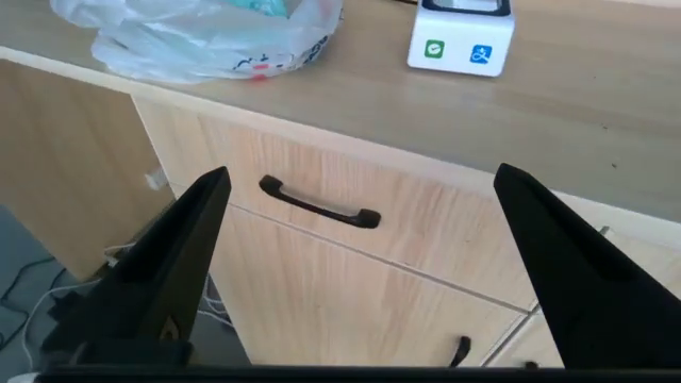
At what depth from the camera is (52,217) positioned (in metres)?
1.133

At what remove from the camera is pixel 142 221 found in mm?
1510

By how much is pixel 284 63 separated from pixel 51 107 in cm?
116.0

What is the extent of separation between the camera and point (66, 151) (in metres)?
1.093

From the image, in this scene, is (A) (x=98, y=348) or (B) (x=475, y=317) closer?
(A) (x=98, y=348)

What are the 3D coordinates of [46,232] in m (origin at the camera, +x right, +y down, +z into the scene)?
(-0.963, 0.125, 1.135)

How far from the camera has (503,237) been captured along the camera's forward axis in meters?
0.250

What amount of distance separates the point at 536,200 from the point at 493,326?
297 millimetres

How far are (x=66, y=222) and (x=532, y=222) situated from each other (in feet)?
4.842

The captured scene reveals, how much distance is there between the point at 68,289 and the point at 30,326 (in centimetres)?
15.2

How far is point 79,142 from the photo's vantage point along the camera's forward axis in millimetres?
1124

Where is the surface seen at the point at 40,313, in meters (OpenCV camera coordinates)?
(-1.095, 0.435, 1.272)

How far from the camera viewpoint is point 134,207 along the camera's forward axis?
1446mm

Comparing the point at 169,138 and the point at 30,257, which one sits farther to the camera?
the point at 30,257

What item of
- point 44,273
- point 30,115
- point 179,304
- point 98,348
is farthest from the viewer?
point 44,273

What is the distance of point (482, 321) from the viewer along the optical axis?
351 mm

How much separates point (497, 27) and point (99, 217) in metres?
1.496

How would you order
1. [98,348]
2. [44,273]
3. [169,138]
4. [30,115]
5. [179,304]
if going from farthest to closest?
[44,273]
[30,115]
[169,138]
[179,304]
[98,348]

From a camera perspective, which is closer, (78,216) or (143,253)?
(143,253)

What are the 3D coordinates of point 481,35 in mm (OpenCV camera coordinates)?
(83, -93, 204)

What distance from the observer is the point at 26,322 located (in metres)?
1.256

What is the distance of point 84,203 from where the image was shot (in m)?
1.224
